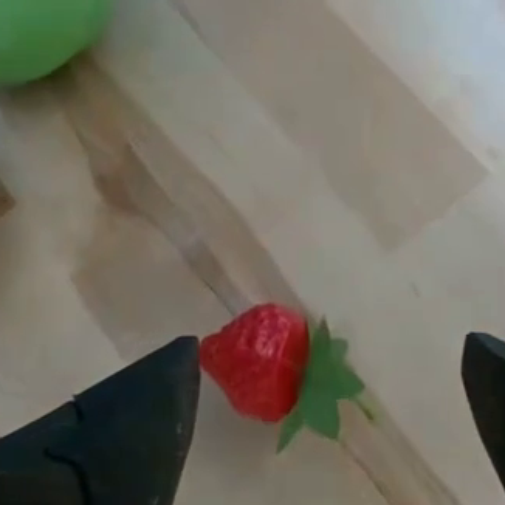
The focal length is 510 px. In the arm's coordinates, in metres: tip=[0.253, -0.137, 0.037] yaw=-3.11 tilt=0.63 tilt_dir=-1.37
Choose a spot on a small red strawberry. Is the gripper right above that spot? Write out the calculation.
Small red strawberry: pixel (259, 360)
Going straight down, the gripper lands at: (347, 371)
Offset right in the picture ≈ -0.022 m
Offset up in the picture ≈ 0.003 m
Picture right, in the arm's axes = (cos(yaw), sin(yaw)) = (cos(-3.11), sin(-3.11)) = (-1.000, -0.032)
Picture up, in the arm's axes = (-sin(yaw), cos(yaw)) = (0.032, -1.000)
Move = offset right * picture right + offset up * picture up = -0.022 * (-1.000, -0.032) + 0.003 * (0.032, -1.000) = (0.022, -0.002) m
Goal = tip + move = (0.253, -0.137) + (0.022, -0.002) = (0.275, -0.139) m
Distance to move = sqrt(0.022^2 + (-0.002)^2) = 0.022 m
Lined up (within 0.02 m)? 0.022 >= 0.02, so no
